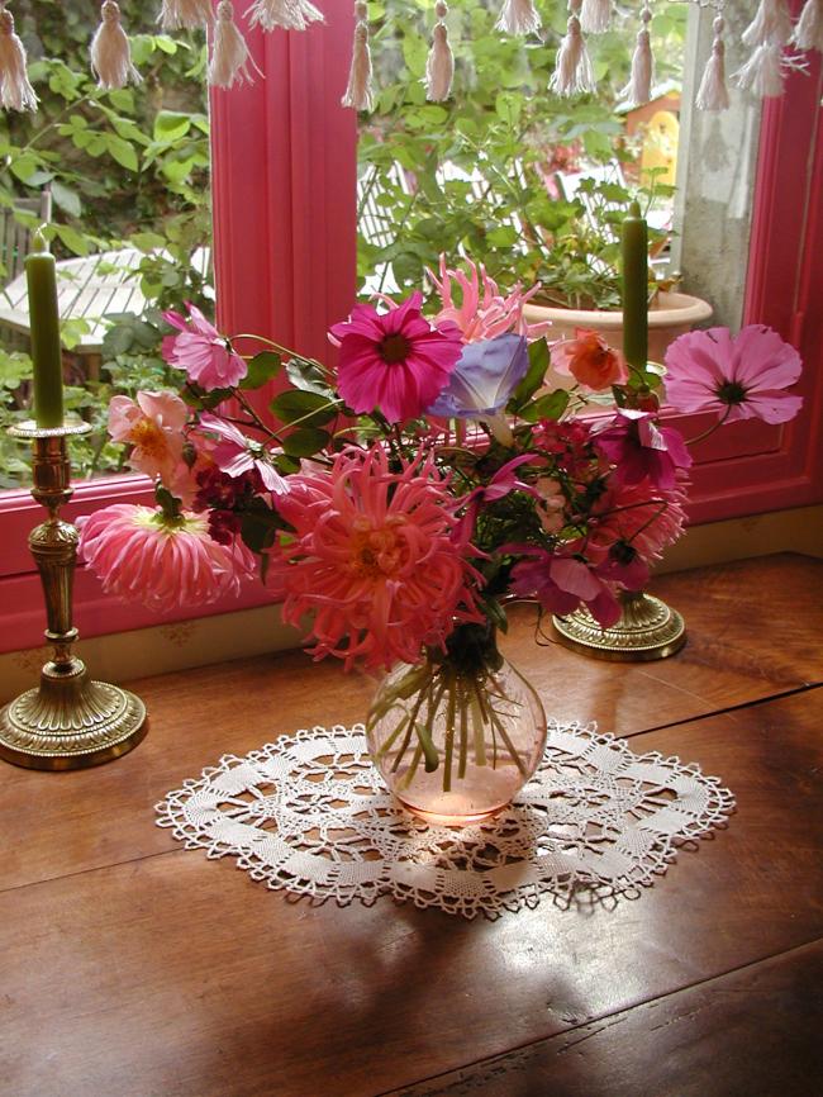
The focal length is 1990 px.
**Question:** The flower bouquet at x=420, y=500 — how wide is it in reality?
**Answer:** 0.42 metres.

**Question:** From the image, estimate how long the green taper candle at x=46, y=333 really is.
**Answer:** 0.13 metres.

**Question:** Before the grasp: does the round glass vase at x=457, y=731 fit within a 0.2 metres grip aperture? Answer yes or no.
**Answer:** Yes.

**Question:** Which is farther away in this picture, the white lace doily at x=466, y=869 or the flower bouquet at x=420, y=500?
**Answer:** The white lace doily.

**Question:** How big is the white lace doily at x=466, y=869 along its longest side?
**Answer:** 0.37 metres.

